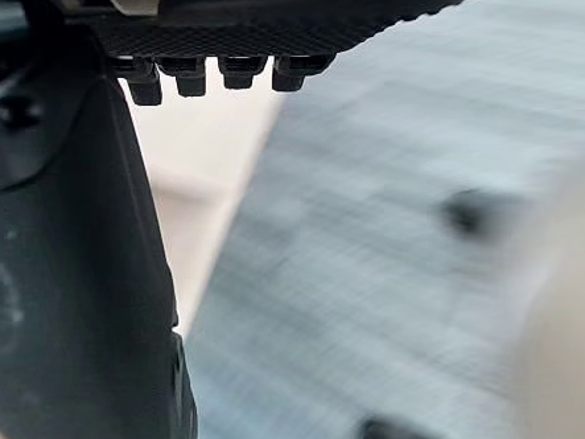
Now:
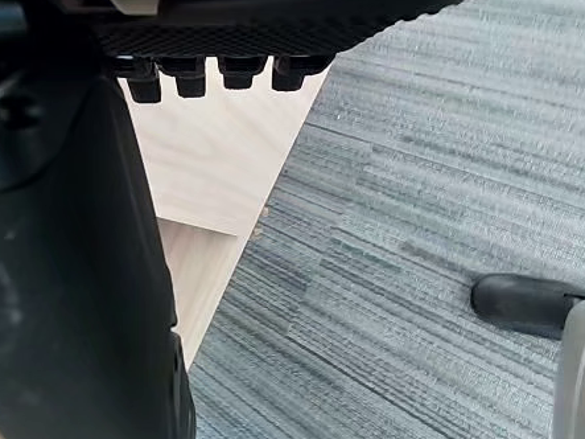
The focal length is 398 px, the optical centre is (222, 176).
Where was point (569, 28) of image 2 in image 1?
out of view
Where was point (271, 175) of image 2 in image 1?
[253, 143]
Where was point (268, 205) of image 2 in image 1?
[253, 173]
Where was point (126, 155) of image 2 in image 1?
on the gripper
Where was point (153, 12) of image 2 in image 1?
on the gripper
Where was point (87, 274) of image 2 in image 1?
on the gripper
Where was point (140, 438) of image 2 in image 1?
on the gripper
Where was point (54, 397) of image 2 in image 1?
on the gripper
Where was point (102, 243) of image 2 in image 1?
on the gripper
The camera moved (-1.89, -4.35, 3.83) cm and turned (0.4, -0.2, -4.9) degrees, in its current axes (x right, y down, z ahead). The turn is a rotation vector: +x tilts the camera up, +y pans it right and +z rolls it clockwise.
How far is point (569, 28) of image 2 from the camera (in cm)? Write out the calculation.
In image 1: out of view, so can't triangulate
Depth ≈ 52.4 cm
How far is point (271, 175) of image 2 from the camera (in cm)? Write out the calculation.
In image 1: (253, 143)
Lens distortion: small
Corrected for the turn = (253, 143) rotated by (-0.4, 0.2, 4.9) degrees = (257, 149)
Parallax in y = 149 - 175 = -26 px
Pixels from centre = 149 - 176 = -27 px
Depth = (focal length × move down - pixels from centre × move ahead) / parallax = (398 × (-4.35) - (-27) × 3.83) / (-26) = (-1731.3 - (-103.41)) / (-26) = -1627.89 / (-26) = 62.6 cm
